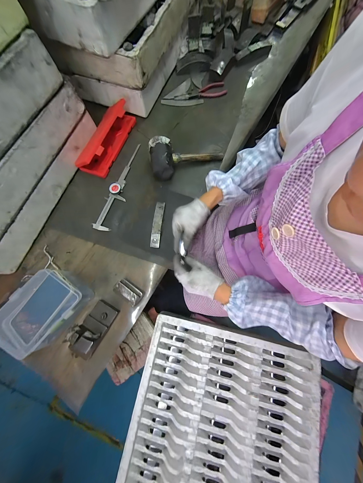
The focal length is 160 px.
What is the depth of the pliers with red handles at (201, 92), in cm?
61.0
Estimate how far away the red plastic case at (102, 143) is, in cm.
53.3
